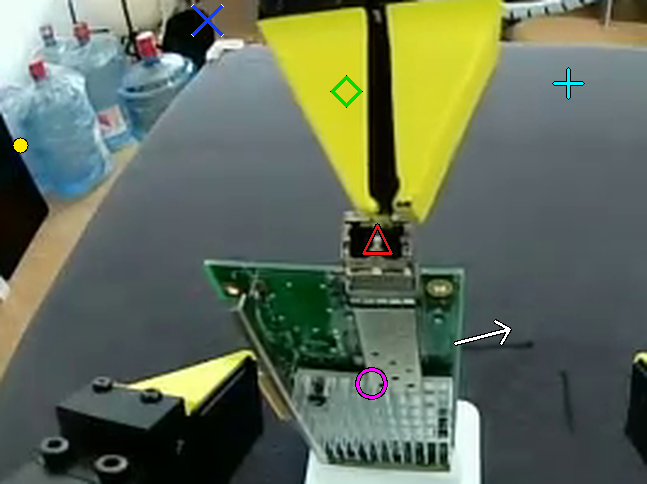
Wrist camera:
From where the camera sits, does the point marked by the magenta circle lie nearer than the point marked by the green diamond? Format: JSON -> {"result": false}
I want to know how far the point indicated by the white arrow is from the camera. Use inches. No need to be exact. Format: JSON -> {"result_in": 11}
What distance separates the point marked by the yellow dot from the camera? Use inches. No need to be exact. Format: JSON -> {"result_in": 60}
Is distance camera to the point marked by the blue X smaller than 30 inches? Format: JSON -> {"result": false}
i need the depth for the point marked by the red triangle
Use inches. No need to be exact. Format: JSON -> {"result_in": 4}
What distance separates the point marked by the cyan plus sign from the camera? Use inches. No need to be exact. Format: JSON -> {"result_in": 17}
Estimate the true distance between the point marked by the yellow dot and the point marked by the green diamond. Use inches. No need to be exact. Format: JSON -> {"result_in": 71}
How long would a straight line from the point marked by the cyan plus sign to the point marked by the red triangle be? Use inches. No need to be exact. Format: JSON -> {"result_in": 16}
